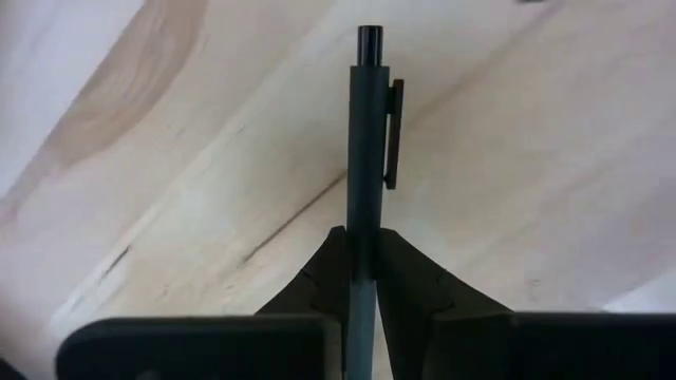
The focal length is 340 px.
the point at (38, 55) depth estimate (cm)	11.5
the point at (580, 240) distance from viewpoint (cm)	11.0
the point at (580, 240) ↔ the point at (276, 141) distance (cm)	10.4
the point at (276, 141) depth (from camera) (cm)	11.3
